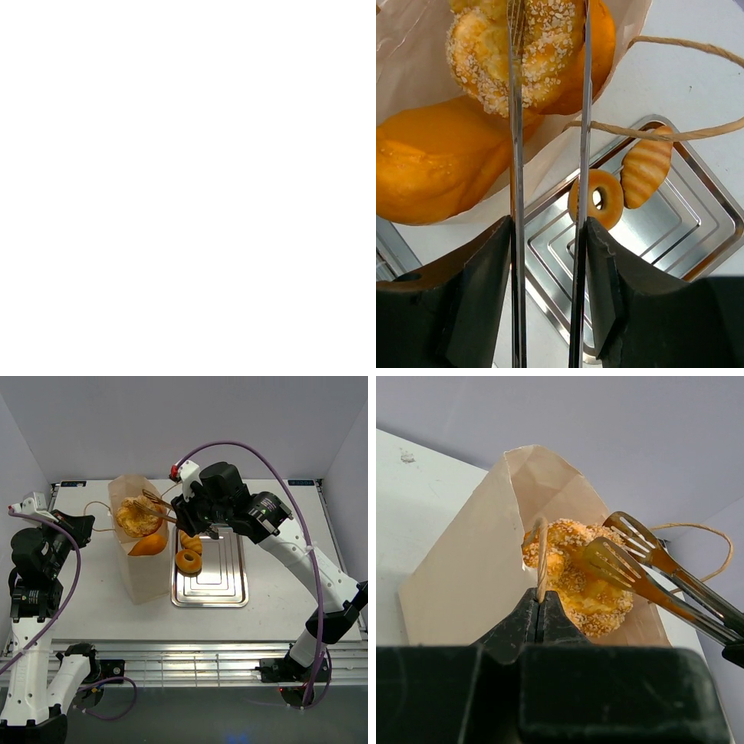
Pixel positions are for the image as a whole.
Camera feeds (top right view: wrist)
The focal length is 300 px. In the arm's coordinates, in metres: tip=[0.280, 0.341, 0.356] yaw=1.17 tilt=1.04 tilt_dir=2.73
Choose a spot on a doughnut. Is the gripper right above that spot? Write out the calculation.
Doughnut: pixel (596, 199)
Going straight down, the gripper lands at: (552, 230)
Offset right in the image ≈ 0.066 m
Offset up in the image ≈ 0.046 m
Image right, in the arm's axes = (cos(yaw), sin(yaw)) = (cos(1.17), sin(1.17)) = (0.390, 0.921)
Image up, in the arm's axes = (-sin(yaw), cos(yaw)) = (-0.921, 0.390)
Move = offset right × image right + offset up × image up = 0.066 × (0.390, 0.921) + 0.046 × (-0.921, 0.390) = (-0.017, 0.079) m
Goal = tip + move = (0.280, 0.341) + (-0.017, 0.079) = (0.263, 0.420) m
Length of the move = √((-0.017)² + 0.079²) = 0.081 m
Lined up (within 0.02 m)? 0.081 ≥ 0.02, so no
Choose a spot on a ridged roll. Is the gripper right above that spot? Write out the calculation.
Ridged roll: pixel (646, 166)
Going straight down, the gripper lands at: (552, 230)
Offset right in the image ≈ 0.140 m
Offset up in the image ≈ 0.096 m
Image right, in the arm's axes = (cos(yaw), sin(yaw)) = (cos(1.17), sin(1.17)) = (0.390, 0.921)
Image up, in the arm's axes = (-sin(yaw), cos(yaw)) = (-0.921, 0.390)
Move = offset right × image right + offset up × image up = 0.140 × (0.390, 0.921) + 0.096 × (-0.921, 0.390) = (-0.034, 0.166) m
Goal = tip + move = (0.280, 0.341) + (-0.034, 0.166) = (0.246, 0.507) m
Length of the move = √((-0.034)² + 0.166²) = 0.169 m
Lined up (within 0.02 m)? 0.169 ≥ 0.02, so no
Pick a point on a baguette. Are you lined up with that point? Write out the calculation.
Baguette: pixel (430, 165)
Going straight down, the gripper lands at: (552, 230)
Offset right in the image ≈ -0.071 m
Offset up in the image ≈ 0.033 m
Image right, in the arm's axes = (cos(yaw), sin(yaw)) = (cos(1.17), sin(1.17)) = (0.390, 0.921)
Image up, in the arm's axes = (-sin(yaw), cos(yaw)) = (-0.921, 0.390)
Move = offset right × image right + offset up × image up = -0.071 × (0.390, 0.921) + 0.033 × (-0.921, 0.390) = (-0.058, -0.053) m
Goal = tip + move = (0.280, 0.341) + (-0.058, -0.053) = (0.222, 0.288) m
Length of the move = √((-0.058)² + (-0.053)²) = 0.079 m
Lined up (within 0.02 m)? 0.079 ≥ 0.02, so no
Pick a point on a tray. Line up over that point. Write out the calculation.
Tray: pixel (691, 238)
Going straight down, the gripper lands at: (552, 230)
Offset right in the image ≈ 0.225 m
Offset up in the image ≈ -0.010 m
Image right, in the arm's axes = (cos(yaw), sin(yaw)) = (cos(1.17), sin(1.17)) = (0.390, 0.921)
Image up, in the arm's axes = (-sin(yaw), cos(yaw)) = (-0.921, 0.390)
Move = offset right × image right + offset up × image up = 0.225 × (0.390, 0.921) + (-0.010) × (-0.921, 0.390) = (0.097, 0.203) m
Goal = tip + move = (0.280, 0.341) + (0.097, 0.203) = (0.377, 0.544) m
Length of the move = √(0.097² + 0.203²) = 0.225 m
Lined up before the move (within 0.02 m)? 0.225 ≥ 0.02, so no
